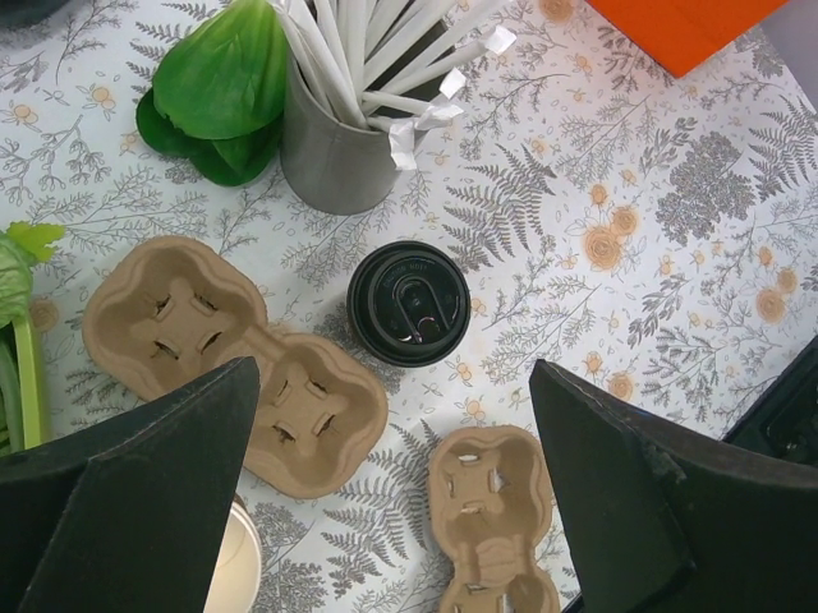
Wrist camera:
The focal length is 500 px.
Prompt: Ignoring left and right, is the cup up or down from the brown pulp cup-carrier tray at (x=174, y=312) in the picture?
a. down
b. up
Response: a

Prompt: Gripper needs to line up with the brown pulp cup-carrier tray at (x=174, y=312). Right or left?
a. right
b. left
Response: b

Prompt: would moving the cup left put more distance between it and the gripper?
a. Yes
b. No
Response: a

